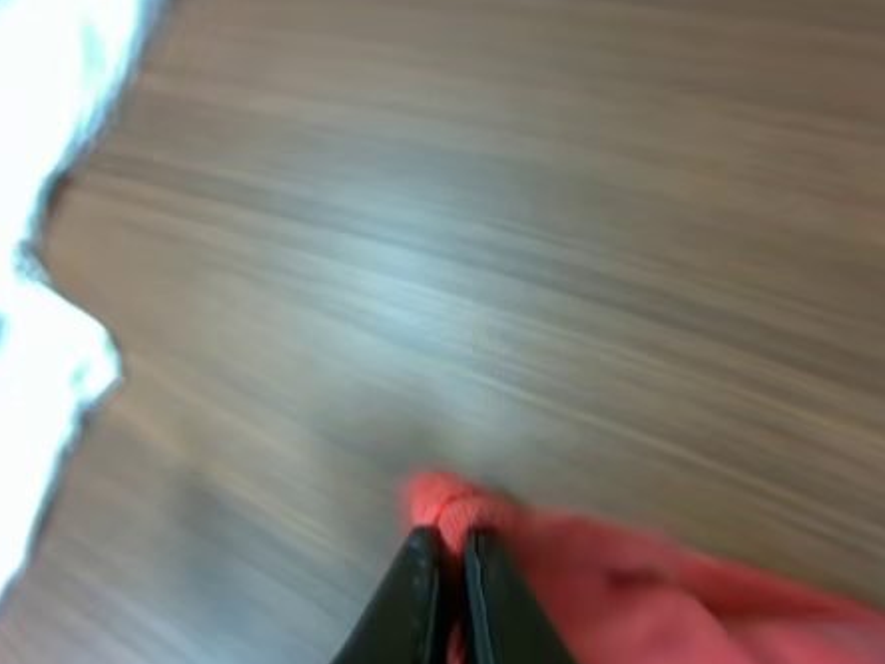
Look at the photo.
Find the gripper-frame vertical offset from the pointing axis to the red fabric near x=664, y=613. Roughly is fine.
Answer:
Move 117mm down.
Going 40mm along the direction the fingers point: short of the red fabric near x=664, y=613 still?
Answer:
yes
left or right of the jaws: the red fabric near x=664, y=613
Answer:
Right, no doubt.
